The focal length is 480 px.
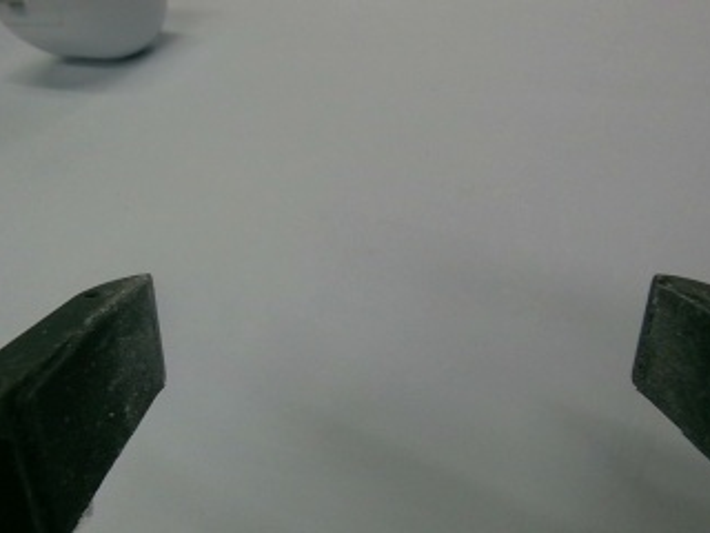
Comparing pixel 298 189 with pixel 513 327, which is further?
pixel 298 189

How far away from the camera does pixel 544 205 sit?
0.155m

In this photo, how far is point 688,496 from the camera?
0.306ft

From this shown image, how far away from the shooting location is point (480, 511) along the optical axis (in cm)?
10.0

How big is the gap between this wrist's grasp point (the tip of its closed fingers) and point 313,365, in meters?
0.037

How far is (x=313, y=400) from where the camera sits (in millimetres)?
127

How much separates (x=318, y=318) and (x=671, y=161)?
126 mm

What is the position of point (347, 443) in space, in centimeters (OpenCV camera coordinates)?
(-0.2, 4.3, 11.7)

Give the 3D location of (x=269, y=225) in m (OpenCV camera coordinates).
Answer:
(-0.032, -0.015, 0.181)

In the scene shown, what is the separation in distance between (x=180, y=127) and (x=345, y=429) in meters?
0.199

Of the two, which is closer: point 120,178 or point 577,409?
point 577,409

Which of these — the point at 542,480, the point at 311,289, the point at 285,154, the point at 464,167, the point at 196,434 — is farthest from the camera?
the point at 285,154

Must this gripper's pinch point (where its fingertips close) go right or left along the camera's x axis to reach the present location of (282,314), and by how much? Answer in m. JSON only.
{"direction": "left", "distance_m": 0.032}

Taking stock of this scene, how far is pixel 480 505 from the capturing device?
101 millimetres

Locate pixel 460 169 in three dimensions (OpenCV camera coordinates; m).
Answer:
(0.039, -0.036, 0.177)

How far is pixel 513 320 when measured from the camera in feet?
0.424

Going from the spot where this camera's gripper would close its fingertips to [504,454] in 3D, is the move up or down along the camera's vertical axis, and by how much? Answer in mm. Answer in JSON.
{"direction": "down", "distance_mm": 35}

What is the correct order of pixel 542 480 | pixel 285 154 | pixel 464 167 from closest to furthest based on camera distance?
1. pixel 542 480
2. pixel 464 167
3. pixel 285 154

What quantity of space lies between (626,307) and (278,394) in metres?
0.095

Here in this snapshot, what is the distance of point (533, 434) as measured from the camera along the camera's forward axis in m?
0.108

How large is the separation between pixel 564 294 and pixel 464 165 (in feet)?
0.222

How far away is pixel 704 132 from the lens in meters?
0.162

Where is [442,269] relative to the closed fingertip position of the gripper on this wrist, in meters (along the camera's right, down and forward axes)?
(0.017, -0.005, 0.035)

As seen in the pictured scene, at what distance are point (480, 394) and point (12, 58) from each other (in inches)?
19.92

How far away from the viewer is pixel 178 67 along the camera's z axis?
31.7 cm

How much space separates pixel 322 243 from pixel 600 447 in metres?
0.102
